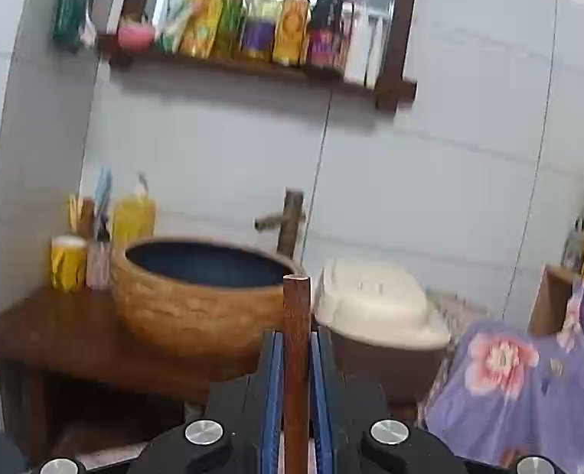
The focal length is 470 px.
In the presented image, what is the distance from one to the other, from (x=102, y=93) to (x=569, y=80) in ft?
4.12

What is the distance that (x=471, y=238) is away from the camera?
1.18m

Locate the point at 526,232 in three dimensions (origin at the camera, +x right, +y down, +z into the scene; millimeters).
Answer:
(644, -8, 1179)

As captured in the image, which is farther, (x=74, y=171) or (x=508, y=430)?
(x=74, y=171)

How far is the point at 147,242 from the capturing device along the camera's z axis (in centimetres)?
95.9

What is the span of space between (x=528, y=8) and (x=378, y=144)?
1.948 feet

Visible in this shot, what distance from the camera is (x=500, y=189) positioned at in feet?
3.78

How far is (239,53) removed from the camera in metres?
1.00

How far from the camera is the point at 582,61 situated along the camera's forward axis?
3.584 feet

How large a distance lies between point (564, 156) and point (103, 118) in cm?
123.5

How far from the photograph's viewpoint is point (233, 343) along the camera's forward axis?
2.510ft

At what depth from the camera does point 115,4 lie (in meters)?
1.02

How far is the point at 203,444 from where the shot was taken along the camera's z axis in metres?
0.08

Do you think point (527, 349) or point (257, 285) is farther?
point (257, 285)

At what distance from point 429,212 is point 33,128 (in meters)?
0.94

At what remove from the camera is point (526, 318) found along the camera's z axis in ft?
4.02

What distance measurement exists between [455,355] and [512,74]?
767mm

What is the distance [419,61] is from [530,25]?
0.36m

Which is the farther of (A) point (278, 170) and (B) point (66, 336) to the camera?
(A) point (278, 170)

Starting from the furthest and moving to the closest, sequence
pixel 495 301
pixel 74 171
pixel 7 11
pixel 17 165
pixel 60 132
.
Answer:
pixel 495 301 > pixel 74 171 > pixel 60 132 > pixel 17 165 > pixel 7 11

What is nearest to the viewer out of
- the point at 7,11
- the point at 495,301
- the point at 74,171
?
the point at 7,11

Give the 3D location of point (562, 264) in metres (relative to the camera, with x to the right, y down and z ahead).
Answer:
(0.771, 0.082, 1.187)

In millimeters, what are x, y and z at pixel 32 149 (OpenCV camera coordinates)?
(-519, -172, 827)
